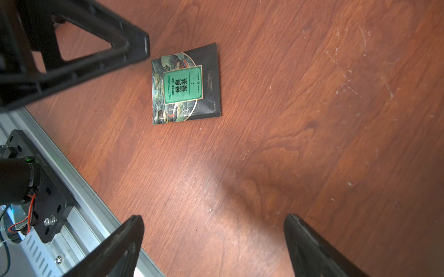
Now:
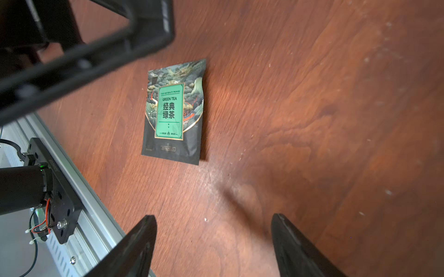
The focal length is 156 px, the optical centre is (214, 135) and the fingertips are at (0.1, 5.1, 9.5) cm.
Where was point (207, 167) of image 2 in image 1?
[214, 165]
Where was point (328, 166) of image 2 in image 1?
[310, 165]
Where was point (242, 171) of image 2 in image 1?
[245, 168]
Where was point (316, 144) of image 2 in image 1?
[302, 148]
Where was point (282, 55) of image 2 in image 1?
[280, 81]
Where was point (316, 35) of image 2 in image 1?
[304, 70]
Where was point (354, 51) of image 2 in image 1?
[329, 85]
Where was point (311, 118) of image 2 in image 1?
[299, 129]
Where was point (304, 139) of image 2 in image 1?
[294, 144]
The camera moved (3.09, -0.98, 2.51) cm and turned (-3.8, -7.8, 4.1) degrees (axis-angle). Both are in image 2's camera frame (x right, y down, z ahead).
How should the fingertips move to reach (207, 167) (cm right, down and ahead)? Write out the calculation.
Match in image 1: (214, 165)
Lens distortion: small
With the camera's turn undone = (214, 165) rotated by (3.8, 7.8, -4.1) degrees = (237, 154)
Shift in x = 237 − 207 = 30 px
Pixels from centre = 237 − 214 = 23 px
Depth = (focal length × move right − pixels from centre × move ahead) / shift = (156 × 3.09 − 23 × 2.51) / 30 = (482.04 − 57.73) / 30 = 424.31 / 30 = 14.1 cm
Right of the camera ≈ -0.6 cm
Down from the camera ≈ 2.7 cm
From the fingertips = (right, down, depth) − fingertips = (-0.6, 2.7, 14.1) − (0.1, 5.1, 9.5) = (-0.7, -2.4, 4.6) cm
Is that point where the fingertips would close? no
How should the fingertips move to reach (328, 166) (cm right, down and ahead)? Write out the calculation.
Match in image 1: (310, 165)
Lens distortion: small, but non-square pixels can throw off triangulation
Depth ≈ 10.2 cm
Right of the camera = (x − centre x) × depth / focal length = (328 − 214) × 10.2 / 156 = 7.5 cm
Down from the camera = (y − centre y) × depth / focal length = (166 − 135) × 10.2 / 156 = 2.0 cm
From the fingertips = (right, down, depth) − fingertips = (7.5, 2.0, 10.2) − (0.1, 5.1, 9.5) = (7.4, -3.1, 0.7) cm
Is that point where the fingertips would close? no
